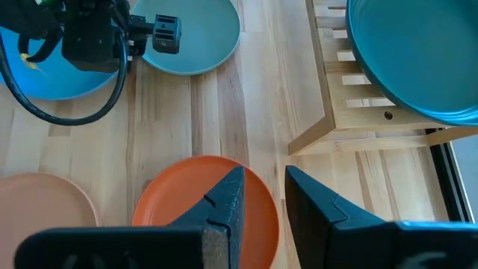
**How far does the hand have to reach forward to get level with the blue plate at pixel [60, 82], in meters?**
0.283 m

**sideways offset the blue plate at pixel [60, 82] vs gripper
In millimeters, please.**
297 mm left

